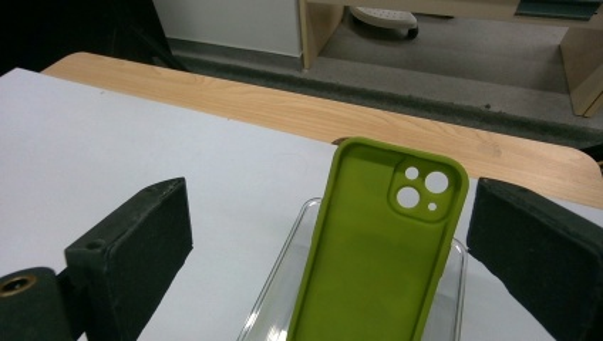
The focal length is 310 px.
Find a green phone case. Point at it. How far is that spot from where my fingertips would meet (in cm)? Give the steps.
Where the fingertips would meet: at (325, 187), depth ~ 11.2 cm
Green phone case: at (381, 237), depth ~ 18.5 cm
Ahead = object depth - fingertip depth = 18.5 - 11.2 = 7.3 cm
Right of the fingertips ~ 4.0 cm
Down from the fingertips ~ 3.4 cm
Distance = sqrt(ahead**2 + right**2 + down**2) = sqrt(7.3**2 + 4.0**2 + 3.4**2) = 9.0 cm
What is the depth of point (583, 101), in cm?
119.4
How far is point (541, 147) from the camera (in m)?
0.337
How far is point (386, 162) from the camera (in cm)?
18.3
